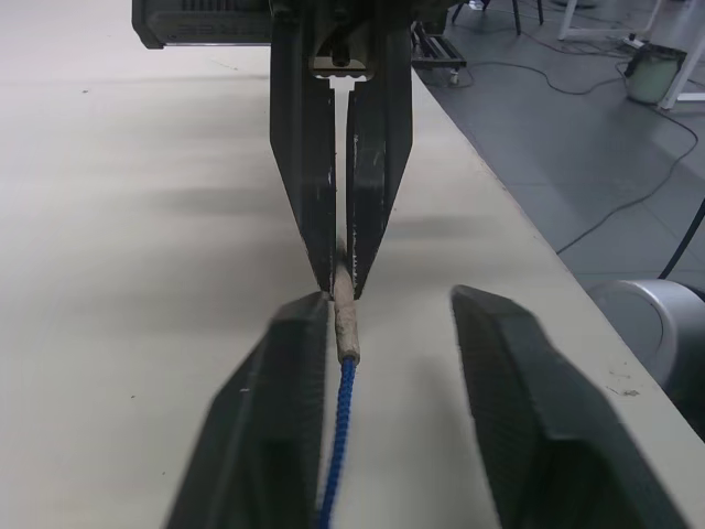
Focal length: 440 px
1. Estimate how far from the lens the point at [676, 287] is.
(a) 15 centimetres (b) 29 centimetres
(b) 29 centimetres
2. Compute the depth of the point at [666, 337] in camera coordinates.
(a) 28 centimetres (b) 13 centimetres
(a) 28 centimetres
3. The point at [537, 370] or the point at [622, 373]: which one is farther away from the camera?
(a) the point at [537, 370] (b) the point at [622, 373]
(b) the point at [622, 373]
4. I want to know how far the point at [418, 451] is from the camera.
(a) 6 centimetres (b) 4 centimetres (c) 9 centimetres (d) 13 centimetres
(c) 9 centimetres
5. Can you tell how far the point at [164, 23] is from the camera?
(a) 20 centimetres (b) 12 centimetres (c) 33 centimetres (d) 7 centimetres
(b) 12 centimetres
